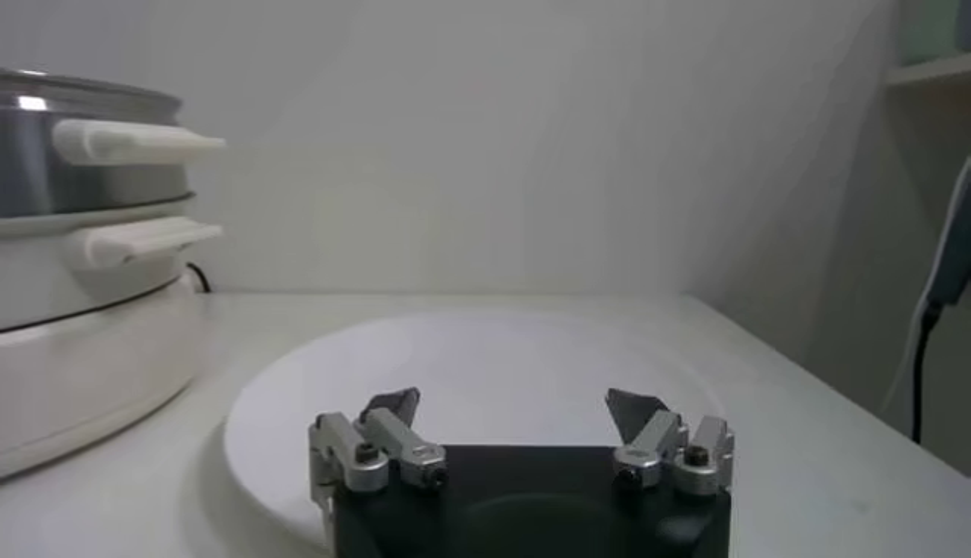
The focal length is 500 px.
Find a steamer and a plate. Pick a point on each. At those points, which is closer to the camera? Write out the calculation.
Steamer: at (75, 153), depth ≈ 27.1 cm
Plate: at (486, 364), depth ≈ 43.7 cm
Comparison: 27.1 < 43.7
Closer: steamer
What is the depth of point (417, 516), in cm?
12.9
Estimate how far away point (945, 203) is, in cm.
67.5
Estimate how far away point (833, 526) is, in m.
0.26
